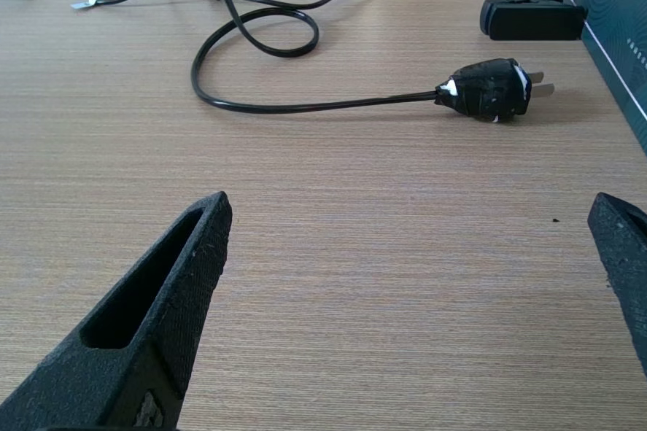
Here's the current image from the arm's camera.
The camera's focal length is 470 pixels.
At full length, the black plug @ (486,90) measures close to 5.9 cm.
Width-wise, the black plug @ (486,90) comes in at 2.9 cm.
